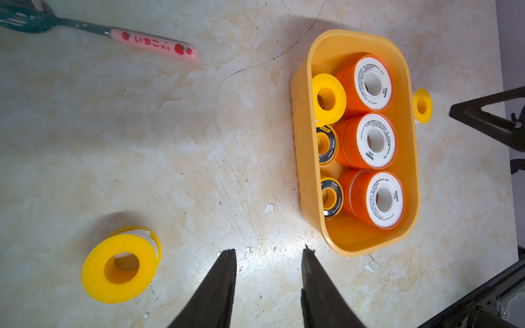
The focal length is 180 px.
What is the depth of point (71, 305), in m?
0.171
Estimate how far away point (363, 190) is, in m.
0.237
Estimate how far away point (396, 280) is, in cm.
31.3
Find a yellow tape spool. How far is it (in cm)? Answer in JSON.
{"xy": [422, 99], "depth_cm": 32.1}
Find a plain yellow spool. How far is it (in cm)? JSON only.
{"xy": [112, 285], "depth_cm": 16.2}
